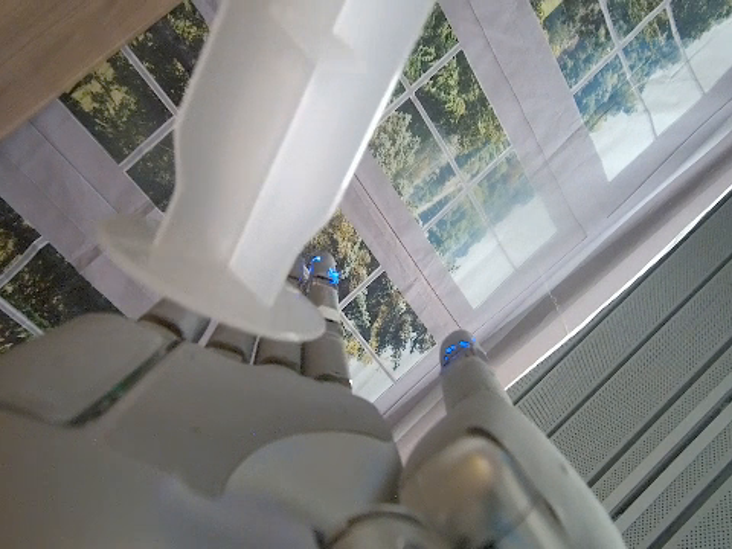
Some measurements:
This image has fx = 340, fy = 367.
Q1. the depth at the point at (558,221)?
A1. The depth is 30 inches.

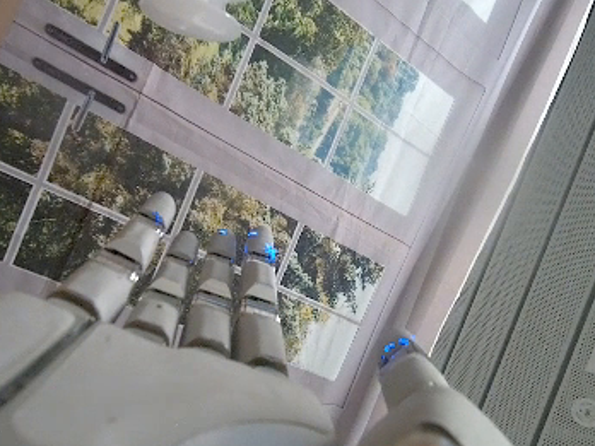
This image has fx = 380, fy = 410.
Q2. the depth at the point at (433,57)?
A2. The depth is 30 inches.

